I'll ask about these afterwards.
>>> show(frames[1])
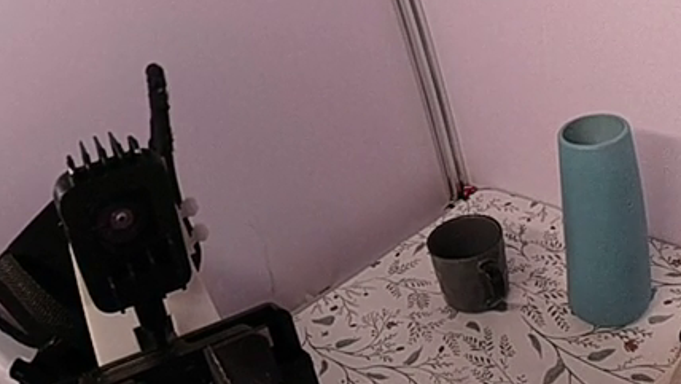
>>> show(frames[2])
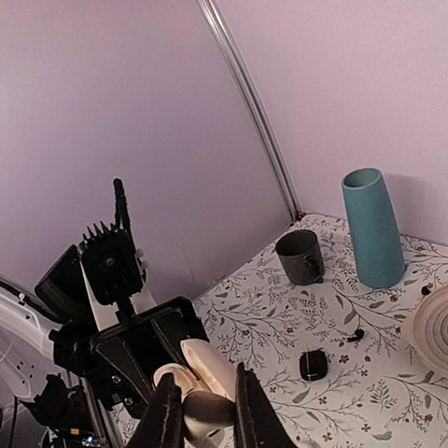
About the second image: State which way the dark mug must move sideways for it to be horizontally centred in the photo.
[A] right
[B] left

B

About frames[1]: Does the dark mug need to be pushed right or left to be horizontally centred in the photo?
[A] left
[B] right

A

